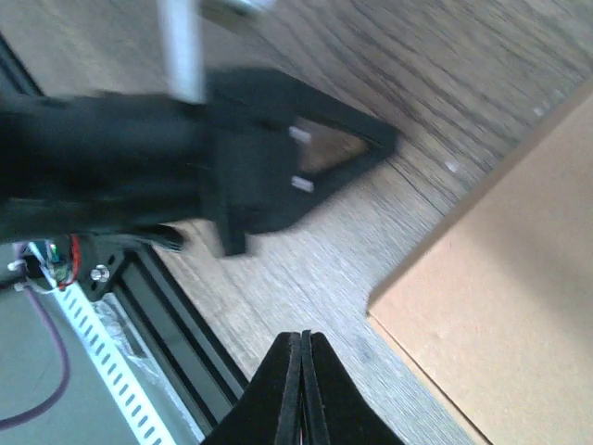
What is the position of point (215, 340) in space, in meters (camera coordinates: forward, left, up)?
(0.278, 0.061, -0.091)

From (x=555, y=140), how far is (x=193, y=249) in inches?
9.53

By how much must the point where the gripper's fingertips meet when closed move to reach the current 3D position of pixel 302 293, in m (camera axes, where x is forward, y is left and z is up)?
(0.146, -0.004, -0.013)

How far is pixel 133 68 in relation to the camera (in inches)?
12.05

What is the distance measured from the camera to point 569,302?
0.18 m

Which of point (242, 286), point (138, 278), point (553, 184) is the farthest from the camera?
point (138, 278)

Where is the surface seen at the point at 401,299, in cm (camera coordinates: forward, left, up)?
(20.7, -6.1, -4.4)

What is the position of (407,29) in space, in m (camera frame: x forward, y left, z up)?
(0.206, -0.065, 0.111)

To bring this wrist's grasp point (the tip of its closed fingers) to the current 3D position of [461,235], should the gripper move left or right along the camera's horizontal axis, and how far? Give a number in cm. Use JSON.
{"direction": "right", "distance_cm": 8.9}

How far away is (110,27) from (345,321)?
0.32 m

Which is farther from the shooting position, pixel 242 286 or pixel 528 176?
pixel 242 286

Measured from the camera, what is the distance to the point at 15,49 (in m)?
0.39

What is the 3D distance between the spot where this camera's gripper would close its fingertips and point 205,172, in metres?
0.08

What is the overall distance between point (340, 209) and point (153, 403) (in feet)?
0.77

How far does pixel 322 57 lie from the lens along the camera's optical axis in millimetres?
229

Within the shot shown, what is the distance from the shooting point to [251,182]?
128mm

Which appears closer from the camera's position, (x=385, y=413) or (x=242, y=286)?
(x=385, y=413)

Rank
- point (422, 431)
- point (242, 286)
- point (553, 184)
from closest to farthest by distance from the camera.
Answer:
point (553, 184) < point (422, 431) < point (242, 286)

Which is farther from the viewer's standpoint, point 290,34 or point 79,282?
point 79,282

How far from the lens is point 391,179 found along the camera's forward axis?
0.699ft

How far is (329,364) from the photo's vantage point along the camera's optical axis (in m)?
0.07

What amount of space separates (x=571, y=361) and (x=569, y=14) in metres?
0.17

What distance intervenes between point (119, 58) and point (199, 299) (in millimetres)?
221

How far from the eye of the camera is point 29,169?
0.12 m

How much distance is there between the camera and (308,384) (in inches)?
2.80

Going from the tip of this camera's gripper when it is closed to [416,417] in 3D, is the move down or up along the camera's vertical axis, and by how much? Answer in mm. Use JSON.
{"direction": "down", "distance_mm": 80}
